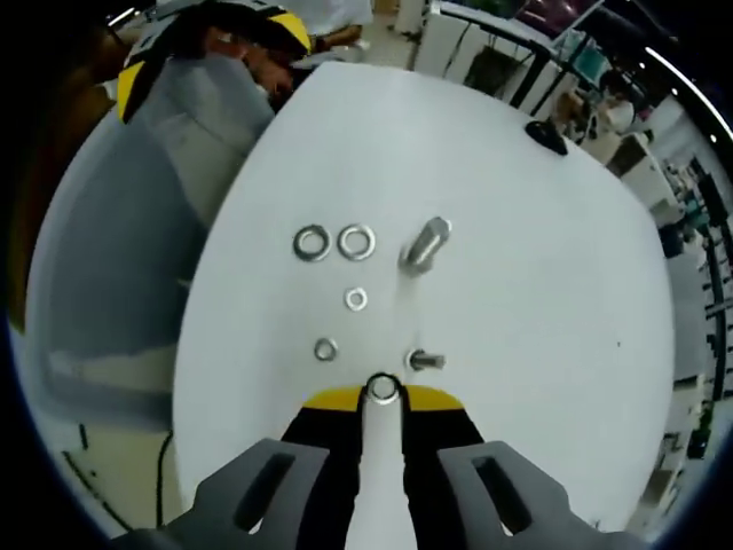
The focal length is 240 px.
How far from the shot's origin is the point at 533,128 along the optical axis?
315mm

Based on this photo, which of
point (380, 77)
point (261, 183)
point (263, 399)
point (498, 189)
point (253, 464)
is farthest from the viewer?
point (380, 77)

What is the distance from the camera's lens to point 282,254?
21.2 centimetres

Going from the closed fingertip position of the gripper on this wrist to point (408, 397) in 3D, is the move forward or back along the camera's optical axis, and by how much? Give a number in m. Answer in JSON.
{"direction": "back", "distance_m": 0.031}

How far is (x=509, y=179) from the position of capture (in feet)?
0.906

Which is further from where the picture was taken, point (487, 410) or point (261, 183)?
point (261, 183)

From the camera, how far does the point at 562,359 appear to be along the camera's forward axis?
21.2 centimetres

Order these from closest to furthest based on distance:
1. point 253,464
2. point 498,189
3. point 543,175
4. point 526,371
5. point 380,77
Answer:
1. point 253,464
2. point 526,371
3. point 498,189
4. point 543,175
5. point 380,77

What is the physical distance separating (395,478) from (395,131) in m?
0.390

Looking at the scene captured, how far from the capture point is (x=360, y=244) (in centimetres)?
22.3

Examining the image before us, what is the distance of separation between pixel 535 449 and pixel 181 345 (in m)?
0.392

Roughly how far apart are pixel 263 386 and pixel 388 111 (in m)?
0.370

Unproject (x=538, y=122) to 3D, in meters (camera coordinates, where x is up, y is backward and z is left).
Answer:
(0.303, -0.310, -0.316)

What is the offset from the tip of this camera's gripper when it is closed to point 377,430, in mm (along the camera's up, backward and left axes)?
(-65, -51, 1)

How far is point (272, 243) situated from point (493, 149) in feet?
1.067

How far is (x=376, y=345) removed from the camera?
0.650 ft

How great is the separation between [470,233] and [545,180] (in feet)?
0.688

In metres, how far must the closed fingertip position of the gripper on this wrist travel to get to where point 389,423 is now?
0.081

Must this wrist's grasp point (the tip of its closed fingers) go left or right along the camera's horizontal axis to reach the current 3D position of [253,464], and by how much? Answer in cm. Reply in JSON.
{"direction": "left", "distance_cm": 3.6}

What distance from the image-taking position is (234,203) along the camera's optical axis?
22.2 cm

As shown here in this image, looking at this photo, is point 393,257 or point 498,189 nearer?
point 393,257

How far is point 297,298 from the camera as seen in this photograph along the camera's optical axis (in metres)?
0.202

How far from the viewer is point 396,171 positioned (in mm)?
254

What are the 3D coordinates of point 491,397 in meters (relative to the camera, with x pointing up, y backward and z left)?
(-0.112, -0.194, -0.113)

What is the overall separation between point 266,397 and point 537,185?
0.429 meters

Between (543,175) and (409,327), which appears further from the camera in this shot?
(543,175)

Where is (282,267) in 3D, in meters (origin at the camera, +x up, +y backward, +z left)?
(0.011, -0.208, 0.083)
